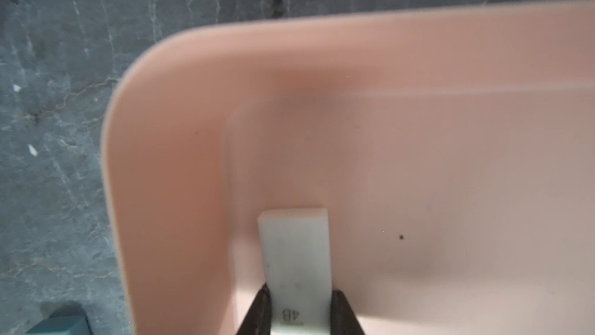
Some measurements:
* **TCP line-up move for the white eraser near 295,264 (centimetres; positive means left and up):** (+0.4, +2.1)
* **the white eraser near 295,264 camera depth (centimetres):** 8.4
